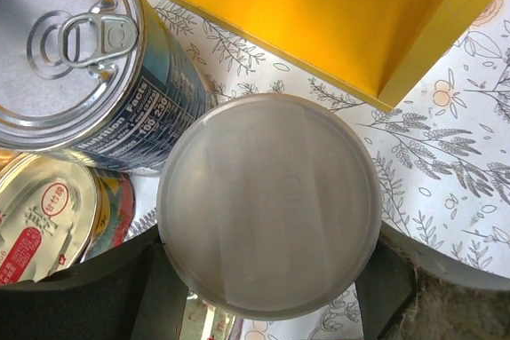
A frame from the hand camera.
In this shot, the vertical image direction of the steel can located at (67, 49) with respect to the white-lidded can located at (269, 205) is up.
Moving the white-lidded can located at (269, 205) over to the steel can located at (67, 49) requires a horizontal shift in the frame to the left.
